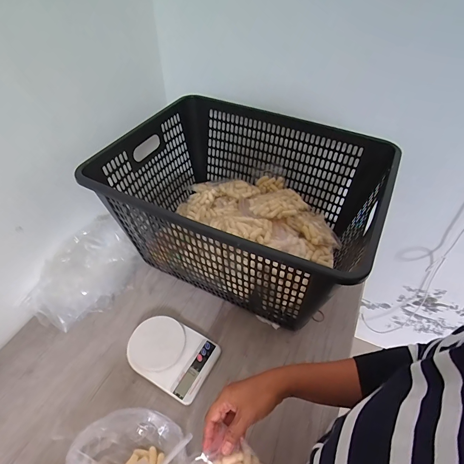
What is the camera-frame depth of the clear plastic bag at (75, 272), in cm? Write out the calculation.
Edges: (40, 321), (126, 235)
Physical size parallel to the image plane ≈ 28.4 cm
Size in the image = √((126 − 40)² + (321 − 235)²) = 122 px
Focal length ≈ 310 px
Depth = focal length × physical size / size in the image = 310 × 28.4 / 122 = 72.2 cm
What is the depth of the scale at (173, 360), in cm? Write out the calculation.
Edges: (133, 331), (206, 378)
Physical size parallel to the image plane ≈ 18.1 cm
Size in the image = √((206 − 133)² + (378 − 331)²) = 87 px
Depth = focal length × physical size / size in the image = 310 × 18.1 / 87 = 64.5 cm
